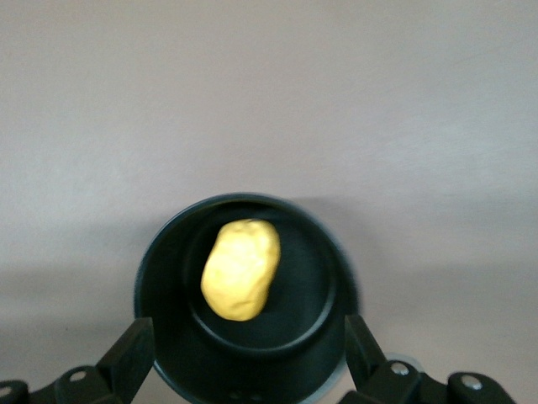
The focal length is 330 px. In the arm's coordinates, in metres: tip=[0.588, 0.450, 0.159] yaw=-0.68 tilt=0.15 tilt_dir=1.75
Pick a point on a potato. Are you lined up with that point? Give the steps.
Potato: at (240, 270)
Going straight down, the gripper lands at: (272, 270)
Error right in the picture ≈ -0.025 m
Error up in the picture ≈ 0.001 m
Picture right, in the arm's axes = (cos(yaw), sin(yaw)) = (cos(-0.68), sin(-0.68)) = (0.778, -0.629)
Picture up, in the arm's axes = (-sin(yaw), cos(yaw)) = (0.629, 0.778)
Move = error right × picture right + error up × picture up = -0.025 × (0.778, -0.629) + 0.001 × (0.629, 0.778) = (-0.019, 0.017) m
New position = tip + move = (0.588, 0.450) + (-0.019, 0.017) = (0.569, 0.467) m
Distance to move = √((-0.019)² + 0.017²) = 0.025 m
Lined up (within 0.02 m)? 0.025 ≥ 0.02, so no
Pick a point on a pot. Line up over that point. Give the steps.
Pot: at (164, 295)
Going straight down, the gripper lands at: (272, 270)
Error right in the picture ≈ -0.096 m
Error up in the picture ≈ -0.024 m
Picture right, in the arm's axes = (cos(yaw), sin(yaw)) = (cos(-0.68), sin(-0.68)) = (0.778, -0.629)
Picture up, in the arm's axes = (-sin(yaw), cos(yaw)) = (0.629, 0.778)
Move = error right × picture right + error up × picture up = -0.096 × (0.778, -0.629) + (-0.024) × (0.629, 0.778) = (-0.090, 0.042) m
New position = tip + move = (0.588, 0.450) + (-0.090, 0.042) = (0.498, 0.492) m
Distance to move = √((-0.090)² + 0.042²) = 0.099 m
Lined up already (within 0.02 m)? 0.099 ≥ 0.02, so no
